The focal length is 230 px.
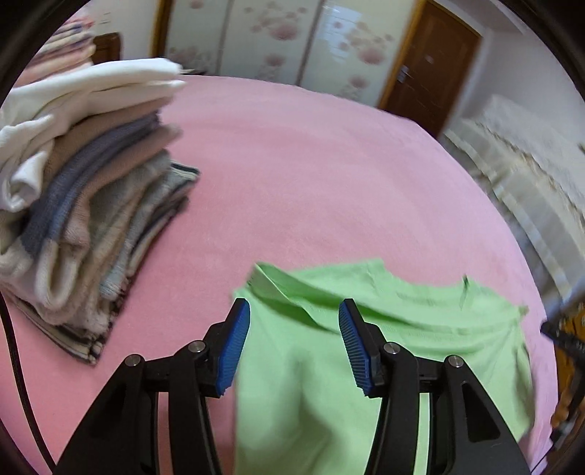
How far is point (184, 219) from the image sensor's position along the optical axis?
0.810ft

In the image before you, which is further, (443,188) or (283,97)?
(283,97)

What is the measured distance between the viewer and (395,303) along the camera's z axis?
22.1 centimetres

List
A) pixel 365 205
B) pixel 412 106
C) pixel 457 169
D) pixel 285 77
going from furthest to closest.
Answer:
pixel 412 106 > pixel 285 77 > pixel 457 169 > pixel 365 205

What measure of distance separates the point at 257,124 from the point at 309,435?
0.564 metres

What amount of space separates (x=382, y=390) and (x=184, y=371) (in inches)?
2.64

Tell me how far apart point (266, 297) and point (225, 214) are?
121 millimetres

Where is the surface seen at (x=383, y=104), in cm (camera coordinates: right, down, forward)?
(76.3, -119.3, 149.4)

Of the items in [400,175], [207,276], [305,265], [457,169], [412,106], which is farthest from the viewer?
[412,106]

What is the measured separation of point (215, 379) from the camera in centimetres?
6.2

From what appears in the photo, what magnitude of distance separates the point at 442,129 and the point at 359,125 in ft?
7.580

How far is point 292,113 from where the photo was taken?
1.927ft

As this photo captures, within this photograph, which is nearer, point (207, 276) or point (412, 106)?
point (207, 276)

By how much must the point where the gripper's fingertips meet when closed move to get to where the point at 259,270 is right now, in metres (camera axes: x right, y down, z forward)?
(-0.030, -0.014, 0.075)

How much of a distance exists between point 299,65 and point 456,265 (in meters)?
1.777

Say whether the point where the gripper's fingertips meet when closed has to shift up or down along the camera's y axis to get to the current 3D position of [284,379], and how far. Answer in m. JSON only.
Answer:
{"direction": "down", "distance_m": 0.068}

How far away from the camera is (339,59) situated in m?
1.249

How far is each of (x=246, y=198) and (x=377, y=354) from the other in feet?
0.843

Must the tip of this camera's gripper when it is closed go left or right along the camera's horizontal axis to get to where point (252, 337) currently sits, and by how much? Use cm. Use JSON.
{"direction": "left", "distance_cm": 3.2}

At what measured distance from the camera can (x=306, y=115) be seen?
0.605 m

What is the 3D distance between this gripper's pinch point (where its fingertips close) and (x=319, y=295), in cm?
7.5

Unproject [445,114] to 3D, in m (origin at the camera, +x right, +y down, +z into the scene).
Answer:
(1.816, -1.572, 1.859)

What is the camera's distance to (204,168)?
0.315 m

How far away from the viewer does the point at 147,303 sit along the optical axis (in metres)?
0.176

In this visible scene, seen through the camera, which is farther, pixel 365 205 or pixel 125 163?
pixel 365 205

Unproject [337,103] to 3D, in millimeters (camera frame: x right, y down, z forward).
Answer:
(204, -647, 852)

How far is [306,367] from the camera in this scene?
6.30 inches
